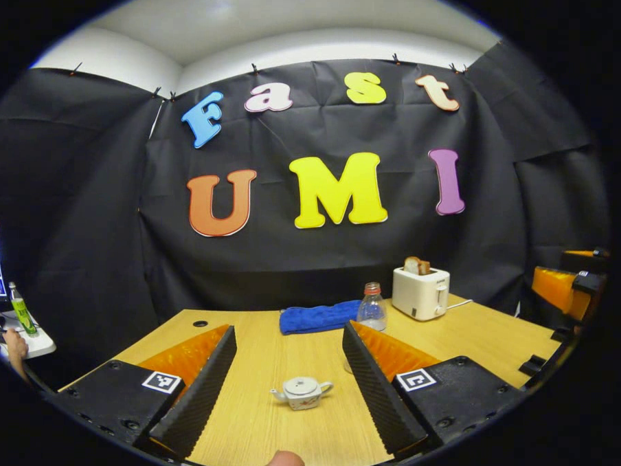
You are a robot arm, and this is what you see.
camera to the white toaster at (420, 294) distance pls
56.9cm
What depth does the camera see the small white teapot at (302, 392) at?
25.0cm
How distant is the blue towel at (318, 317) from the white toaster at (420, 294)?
33.0cm
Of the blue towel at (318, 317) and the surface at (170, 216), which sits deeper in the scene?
the surface at (170, 216)
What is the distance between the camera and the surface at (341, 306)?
74.0cm
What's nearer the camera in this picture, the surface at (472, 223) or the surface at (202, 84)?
the surface at (472, 223)
